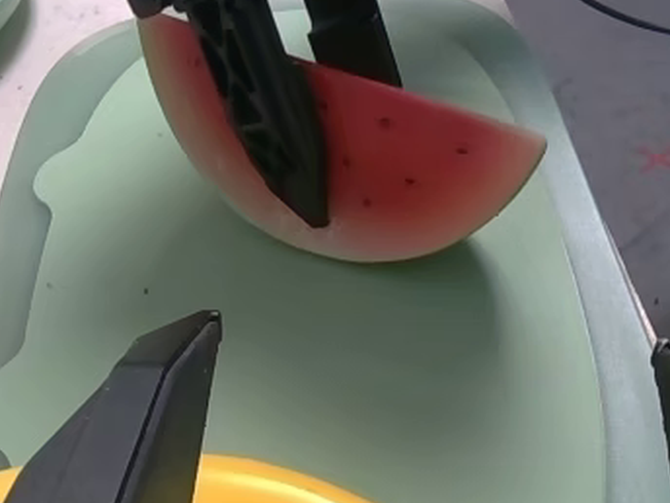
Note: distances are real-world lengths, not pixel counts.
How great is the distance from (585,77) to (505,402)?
1.743m

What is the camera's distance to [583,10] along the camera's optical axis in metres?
1.980

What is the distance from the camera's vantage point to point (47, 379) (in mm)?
240

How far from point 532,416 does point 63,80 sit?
24.9cm

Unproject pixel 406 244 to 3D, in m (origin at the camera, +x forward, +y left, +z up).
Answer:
(0.231, -0.021, 0.002)

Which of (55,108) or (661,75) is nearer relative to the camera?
(55,108)

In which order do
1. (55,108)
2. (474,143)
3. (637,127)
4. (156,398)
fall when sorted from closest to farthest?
(156,398) < (474,143) < (55,108) < (637,127)

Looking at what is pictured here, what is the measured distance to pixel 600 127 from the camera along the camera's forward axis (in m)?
1.689

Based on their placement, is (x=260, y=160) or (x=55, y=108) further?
(x=55, y=108)

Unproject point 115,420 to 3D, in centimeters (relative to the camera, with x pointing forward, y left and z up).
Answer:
(9.2, 2.6, -2.0)

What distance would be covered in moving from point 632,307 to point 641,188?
1.438m

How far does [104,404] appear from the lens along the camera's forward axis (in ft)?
0.309

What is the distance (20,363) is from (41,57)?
0.558 ft

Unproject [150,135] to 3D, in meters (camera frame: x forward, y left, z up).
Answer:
(0.317, 0.073, 0.046)

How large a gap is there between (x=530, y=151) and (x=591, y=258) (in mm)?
60

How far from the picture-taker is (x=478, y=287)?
24.2 cm

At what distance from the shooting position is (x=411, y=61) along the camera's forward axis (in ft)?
1.118

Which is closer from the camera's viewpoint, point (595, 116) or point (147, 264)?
point (147, 264)

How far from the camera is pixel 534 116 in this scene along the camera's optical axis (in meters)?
0.307

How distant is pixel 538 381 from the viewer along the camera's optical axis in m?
0.218

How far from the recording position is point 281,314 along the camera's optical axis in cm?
24.7

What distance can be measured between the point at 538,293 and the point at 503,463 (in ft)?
0.193

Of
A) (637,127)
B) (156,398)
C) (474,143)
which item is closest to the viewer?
(156,398)
